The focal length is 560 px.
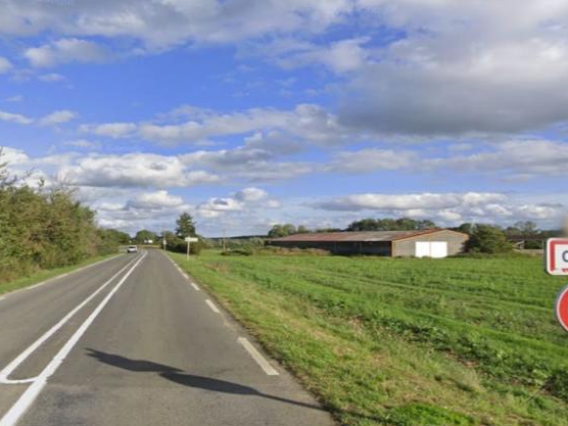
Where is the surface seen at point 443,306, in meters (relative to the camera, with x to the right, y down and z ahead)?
(5.43, 3.20, 19.16)

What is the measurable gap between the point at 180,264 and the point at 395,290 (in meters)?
25.3

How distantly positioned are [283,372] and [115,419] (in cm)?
271

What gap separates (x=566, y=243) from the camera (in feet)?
13.7

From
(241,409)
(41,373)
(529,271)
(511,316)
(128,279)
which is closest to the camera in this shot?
(241,409)

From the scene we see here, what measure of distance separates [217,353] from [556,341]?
28.5 ft

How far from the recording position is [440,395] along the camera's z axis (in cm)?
664

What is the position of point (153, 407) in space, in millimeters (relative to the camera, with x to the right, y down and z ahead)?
(-1393, 2075, 5906)

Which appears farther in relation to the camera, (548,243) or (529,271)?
(529,271)

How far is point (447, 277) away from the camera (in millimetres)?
34976

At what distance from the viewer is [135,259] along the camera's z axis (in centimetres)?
5895

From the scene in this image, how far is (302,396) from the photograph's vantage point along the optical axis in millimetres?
6353

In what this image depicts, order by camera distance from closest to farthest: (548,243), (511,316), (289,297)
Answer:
1. (548,243)
2. (511,316)
3. (289,297)

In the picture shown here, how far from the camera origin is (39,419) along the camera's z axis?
5.42 meters

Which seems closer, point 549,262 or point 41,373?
point 549,262

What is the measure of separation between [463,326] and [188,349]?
8484 mm

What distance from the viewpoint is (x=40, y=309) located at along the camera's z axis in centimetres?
1517

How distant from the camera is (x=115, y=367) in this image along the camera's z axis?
311 inches

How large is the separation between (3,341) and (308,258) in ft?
200

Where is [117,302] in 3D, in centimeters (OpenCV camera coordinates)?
(-511, 277, 1697)

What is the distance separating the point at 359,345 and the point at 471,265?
43106 millimetres

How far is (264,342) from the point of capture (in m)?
9.83
